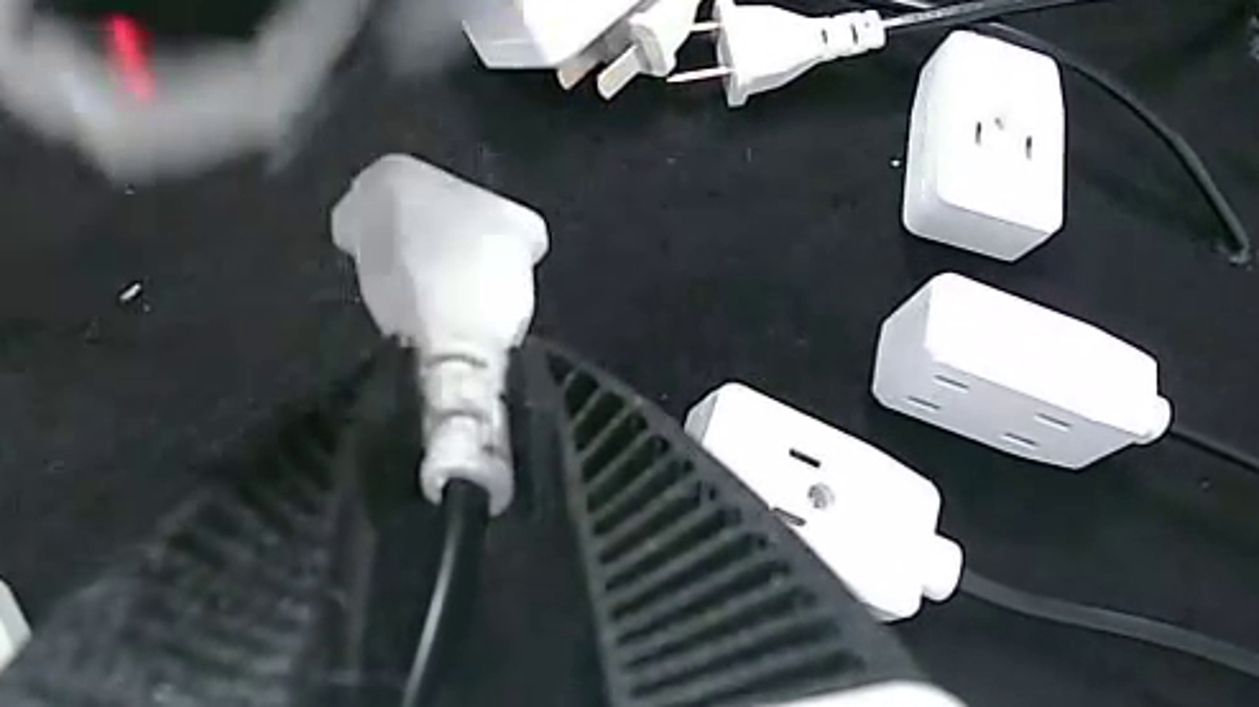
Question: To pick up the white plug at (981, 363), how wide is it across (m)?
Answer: roughly 0.030 m

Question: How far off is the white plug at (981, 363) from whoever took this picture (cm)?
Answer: That's 22.5 cm.

